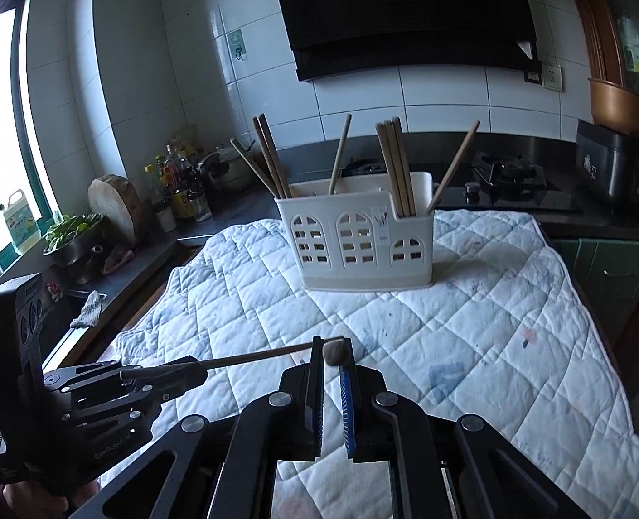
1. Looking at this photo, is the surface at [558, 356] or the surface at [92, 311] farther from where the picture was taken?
The surface at [92, 311]
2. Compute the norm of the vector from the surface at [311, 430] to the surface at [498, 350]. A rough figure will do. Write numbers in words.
Eleven inches
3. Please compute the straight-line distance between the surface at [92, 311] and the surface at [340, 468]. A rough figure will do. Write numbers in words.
Twenty-eight inches
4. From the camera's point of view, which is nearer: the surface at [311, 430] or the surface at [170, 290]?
The surface at [311, 430]
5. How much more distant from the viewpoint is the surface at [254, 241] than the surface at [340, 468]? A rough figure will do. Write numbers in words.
Sixteen inches
